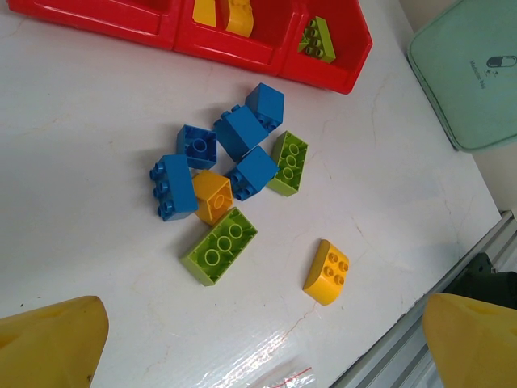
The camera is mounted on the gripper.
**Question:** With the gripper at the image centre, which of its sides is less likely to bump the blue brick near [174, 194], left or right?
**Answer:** Right.

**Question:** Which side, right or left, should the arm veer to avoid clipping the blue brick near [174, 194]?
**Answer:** Right.

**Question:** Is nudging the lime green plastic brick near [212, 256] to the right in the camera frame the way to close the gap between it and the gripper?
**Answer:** Yes.

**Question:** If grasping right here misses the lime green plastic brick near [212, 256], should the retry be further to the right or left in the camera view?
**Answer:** Left.

